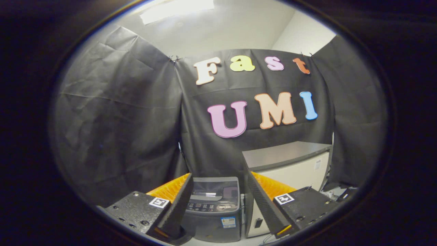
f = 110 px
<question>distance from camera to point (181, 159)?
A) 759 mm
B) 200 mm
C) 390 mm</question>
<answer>A) 759 mm</answer>
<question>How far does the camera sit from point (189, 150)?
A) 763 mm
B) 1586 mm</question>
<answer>A) 763 mm</answer>
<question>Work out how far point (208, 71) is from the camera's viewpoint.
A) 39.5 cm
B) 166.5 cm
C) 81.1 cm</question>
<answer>C) 81.1 cm</answer>
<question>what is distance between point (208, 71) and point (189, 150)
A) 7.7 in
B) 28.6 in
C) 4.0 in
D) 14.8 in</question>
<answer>B) 28.6 in</answer>
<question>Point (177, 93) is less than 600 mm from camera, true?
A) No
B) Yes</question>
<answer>A) No</answer>
